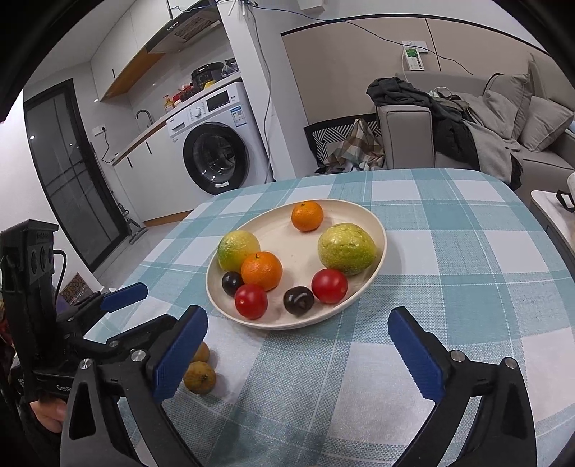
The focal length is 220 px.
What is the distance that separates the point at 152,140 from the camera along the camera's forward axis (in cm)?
138.9

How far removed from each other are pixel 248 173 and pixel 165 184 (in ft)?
3.269

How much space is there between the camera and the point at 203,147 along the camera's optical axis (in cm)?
126.4

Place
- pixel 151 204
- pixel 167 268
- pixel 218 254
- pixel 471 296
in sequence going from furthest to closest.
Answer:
pixel 151 204, pixel 167 268, pixel 218 254, pixel 471 296

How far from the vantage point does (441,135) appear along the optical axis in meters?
0.725

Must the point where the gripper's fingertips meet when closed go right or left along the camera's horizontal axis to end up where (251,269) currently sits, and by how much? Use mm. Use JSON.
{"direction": "left", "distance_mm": 47}

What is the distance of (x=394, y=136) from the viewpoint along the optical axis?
77.9cm

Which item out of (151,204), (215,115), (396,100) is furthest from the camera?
(151,204)

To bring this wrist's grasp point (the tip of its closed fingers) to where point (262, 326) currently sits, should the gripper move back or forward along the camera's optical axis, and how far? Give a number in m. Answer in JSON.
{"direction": "forward", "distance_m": 0.035}

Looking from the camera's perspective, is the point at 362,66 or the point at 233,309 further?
the point at 362,66

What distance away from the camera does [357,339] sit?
0.537 feet

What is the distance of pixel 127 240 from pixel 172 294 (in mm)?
2711

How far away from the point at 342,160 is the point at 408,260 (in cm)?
153.4

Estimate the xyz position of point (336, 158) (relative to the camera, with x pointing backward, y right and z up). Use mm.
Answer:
(-1594, 298, 700)

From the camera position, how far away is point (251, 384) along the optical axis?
15.2 cm

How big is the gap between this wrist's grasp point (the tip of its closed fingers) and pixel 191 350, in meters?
0.068

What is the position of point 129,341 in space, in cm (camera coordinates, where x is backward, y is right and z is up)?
(-8.0, -8.5, -4.7)

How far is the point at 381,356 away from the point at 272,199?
1.132ft

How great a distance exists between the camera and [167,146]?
4.484 feet

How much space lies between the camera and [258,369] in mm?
163

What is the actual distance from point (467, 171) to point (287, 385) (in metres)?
0.470

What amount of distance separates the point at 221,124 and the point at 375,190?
1.084m

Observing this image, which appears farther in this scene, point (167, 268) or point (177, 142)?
point (177, 142)

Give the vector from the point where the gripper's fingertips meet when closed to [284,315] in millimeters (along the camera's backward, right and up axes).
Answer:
(-68, -13, -25)

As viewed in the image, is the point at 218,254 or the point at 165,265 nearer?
the point at 218,254

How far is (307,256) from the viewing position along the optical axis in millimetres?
257

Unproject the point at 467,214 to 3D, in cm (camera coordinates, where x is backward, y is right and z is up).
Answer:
(-23.7, 23.4, 4.7)
